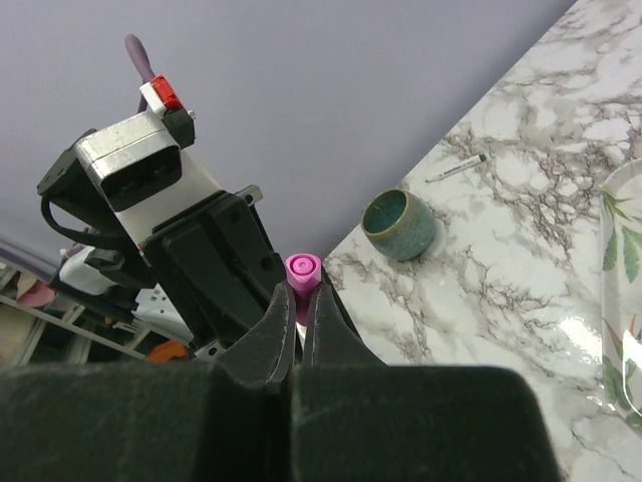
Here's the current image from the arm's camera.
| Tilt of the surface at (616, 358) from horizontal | 5 degrees |
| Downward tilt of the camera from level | 31 degrees |
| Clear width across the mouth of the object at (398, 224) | 8.4 cm |
